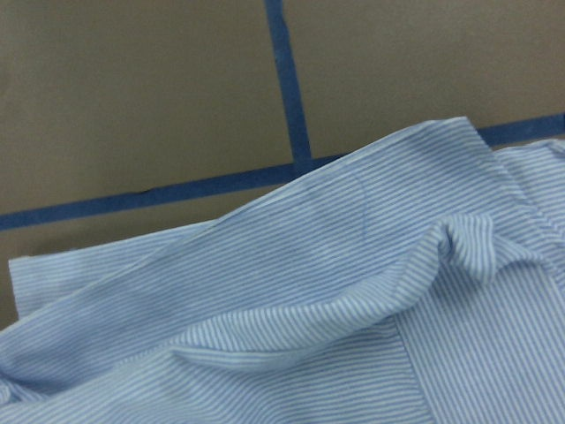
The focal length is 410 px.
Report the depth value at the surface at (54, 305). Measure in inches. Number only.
8.1
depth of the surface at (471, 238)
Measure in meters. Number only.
0.174
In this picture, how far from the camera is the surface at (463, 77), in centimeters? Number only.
19.4
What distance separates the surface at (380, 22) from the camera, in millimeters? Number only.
200
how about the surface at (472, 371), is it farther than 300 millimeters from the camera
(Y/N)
N
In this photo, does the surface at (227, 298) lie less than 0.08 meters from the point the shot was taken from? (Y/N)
N
